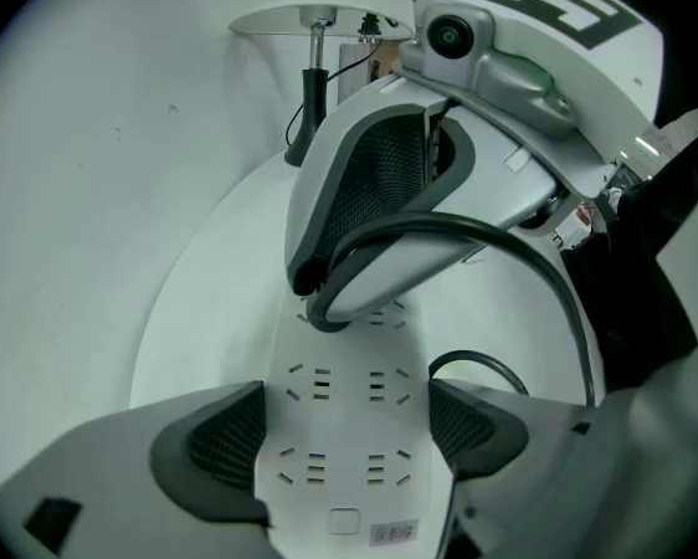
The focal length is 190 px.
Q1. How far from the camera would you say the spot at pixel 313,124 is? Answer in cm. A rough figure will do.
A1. 22

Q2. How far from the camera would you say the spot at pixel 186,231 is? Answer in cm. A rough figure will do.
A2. 16

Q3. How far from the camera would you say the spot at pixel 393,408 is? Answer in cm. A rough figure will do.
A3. 9

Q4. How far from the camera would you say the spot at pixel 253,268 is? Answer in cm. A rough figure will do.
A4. 15

